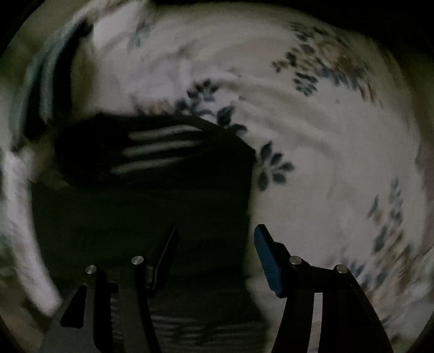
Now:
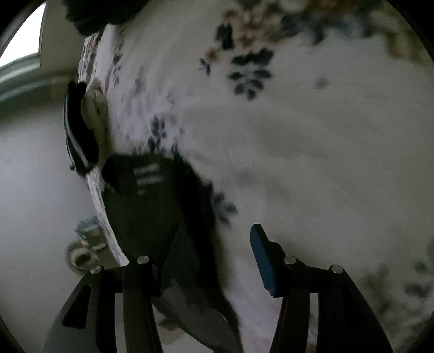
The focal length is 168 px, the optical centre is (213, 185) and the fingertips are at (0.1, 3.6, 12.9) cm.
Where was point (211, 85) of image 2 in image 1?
[279, 78]
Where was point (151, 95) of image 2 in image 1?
[203, 63]
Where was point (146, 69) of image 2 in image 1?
[200, 44]
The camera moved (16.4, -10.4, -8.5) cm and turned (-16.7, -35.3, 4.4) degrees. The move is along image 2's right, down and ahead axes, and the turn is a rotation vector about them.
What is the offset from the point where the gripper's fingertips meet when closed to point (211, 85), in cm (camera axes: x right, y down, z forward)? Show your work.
Match in image 1: (279, 78)
Lens distortion: too large to triangulate
Depth by eye ~ 14.3 cm
Right of the camera ~ -0.2 cm
Down from the camera ~ -9.6 cm
From the fingertips = (right, down, depth) - fingertips = (-0.2, -9.6, 14.3) - (0.1, 3.6, 12.9) = (-0.3, -13.2, 1.4) cm
Would the fingertips close on that exact spot? no
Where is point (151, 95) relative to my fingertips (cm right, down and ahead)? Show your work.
Match in image 1: (203, 63)
Lens distortion: too large to triangulate
Depth by eye ~ 20.9 cm
Right of the camera ~ -9.2 cm
Down from the camera ~ -13.2 cm
From the fingertips = (right, down, depth) - fingertips = (-9.2, -13.2, 20.9) - (0.1, 3.6, 12.9) = (-9.3, -16.8, 8.0) cm
Would the fingertips close on that exact spot? no
